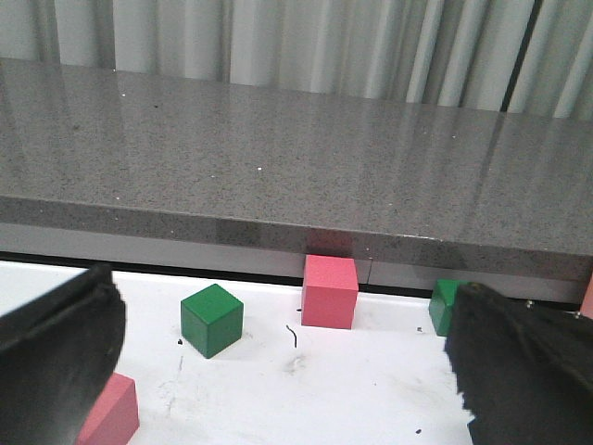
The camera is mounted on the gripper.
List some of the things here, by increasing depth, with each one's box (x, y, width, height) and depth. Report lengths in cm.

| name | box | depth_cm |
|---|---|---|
| red block | [75, 373, 64, 72] | 35.8 |
| green block | [181, 285, 63, 74] | 46.2 |
| red block | [301, 255, 58, 74] | 50.8 |
| green block | [429, 279, 38, 58] | 53.0 |

